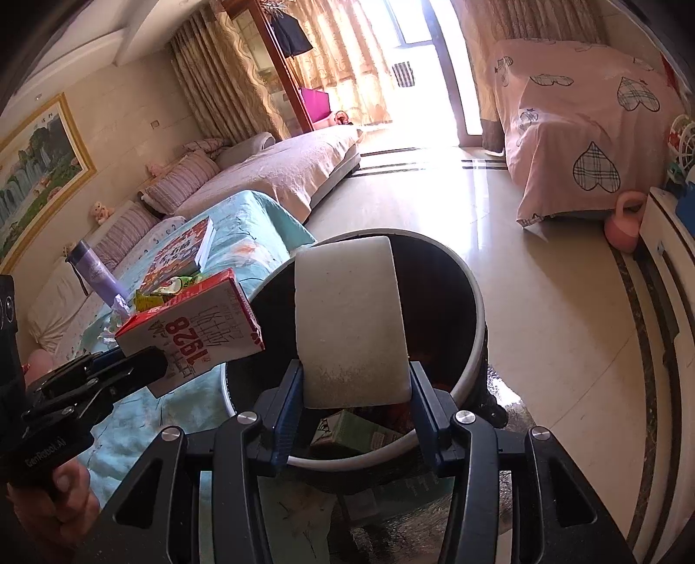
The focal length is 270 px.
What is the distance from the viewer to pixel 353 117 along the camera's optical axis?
2.986 metres

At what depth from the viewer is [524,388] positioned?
52.9 centimetres

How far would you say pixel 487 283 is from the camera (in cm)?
79.7

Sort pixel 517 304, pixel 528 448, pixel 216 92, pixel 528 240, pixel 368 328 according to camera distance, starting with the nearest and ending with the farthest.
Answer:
1. pixel 528 448
2. pixel 368 328
3. pixel 517 304
4. pixel 528 240
5. pixel 216 92

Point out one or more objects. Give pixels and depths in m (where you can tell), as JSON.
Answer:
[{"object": "long sofa", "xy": [278, 174], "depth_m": 1.223}, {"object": "framed landscape painting", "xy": [39, 161]}]

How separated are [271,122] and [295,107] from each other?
0.850ft

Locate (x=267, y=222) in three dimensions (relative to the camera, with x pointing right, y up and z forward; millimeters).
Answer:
(-203, 180, 597)

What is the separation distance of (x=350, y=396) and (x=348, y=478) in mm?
62

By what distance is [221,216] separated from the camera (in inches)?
21.41

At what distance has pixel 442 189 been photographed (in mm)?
1336

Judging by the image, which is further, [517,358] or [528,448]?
[517,358]

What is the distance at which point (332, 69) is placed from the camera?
2523 mm

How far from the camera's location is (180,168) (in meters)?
1.813

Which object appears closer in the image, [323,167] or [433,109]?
[323,167]

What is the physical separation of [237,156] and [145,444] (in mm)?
2503

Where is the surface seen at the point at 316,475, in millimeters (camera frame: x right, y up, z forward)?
(-20, -101, 126)

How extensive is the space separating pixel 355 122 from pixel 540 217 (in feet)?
10.080

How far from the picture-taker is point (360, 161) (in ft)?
6.688
